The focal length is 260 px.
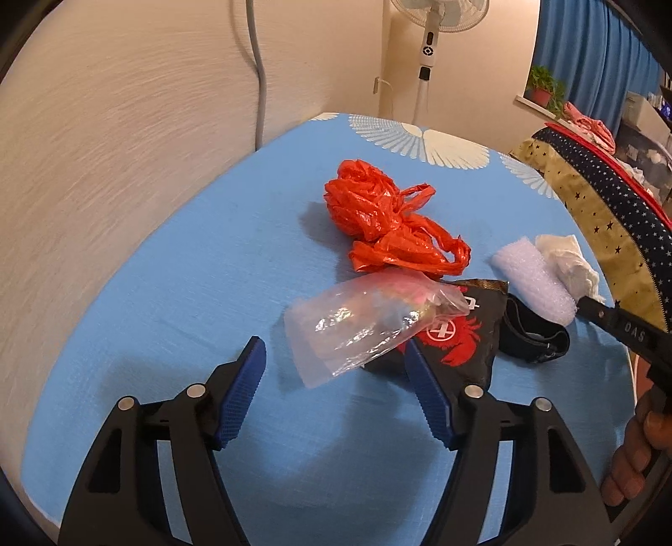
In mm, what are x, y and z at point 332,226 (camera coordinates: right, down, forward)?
(-3, -39, 209)

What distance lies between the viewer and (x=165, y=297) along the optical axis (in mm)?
146

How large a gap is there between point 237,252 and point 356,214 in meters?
0.090

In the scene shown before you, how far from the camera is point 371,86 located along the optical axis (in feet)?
2.853

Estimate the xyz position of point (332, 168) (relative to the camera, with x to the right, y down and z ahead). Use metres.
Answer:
(-0.005, -0.119, 0.276)

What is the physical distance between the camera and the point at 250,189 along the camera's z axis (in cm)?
23.0

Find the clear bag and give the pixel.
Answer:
(360, 328)

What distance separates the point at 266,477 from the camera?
0.294 feet

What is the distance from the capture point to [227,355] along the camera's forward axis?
129mm

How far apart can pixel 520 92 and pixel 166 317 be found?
1688 mm

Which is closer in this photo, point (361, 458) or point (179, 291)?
point (361, 458)

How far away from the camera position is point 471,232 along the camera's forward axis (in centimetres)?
22.5

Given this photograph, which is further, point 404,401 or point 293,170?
point 293,170

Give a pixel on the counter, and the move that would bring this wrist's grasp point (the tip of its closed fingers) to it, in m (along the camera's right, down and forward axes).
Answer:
[176, 286], offset (-0.109, -0.027, 0.023)

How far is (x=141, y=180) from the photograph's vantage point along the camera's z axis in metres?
0.146

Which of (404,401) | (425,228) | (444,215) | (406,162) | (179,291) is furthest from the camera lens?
(406,162)

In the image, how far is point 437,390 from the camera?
0.249 feet

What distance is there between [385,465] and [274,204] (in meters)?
0.211

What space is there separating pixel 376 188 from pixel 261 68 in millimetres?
215
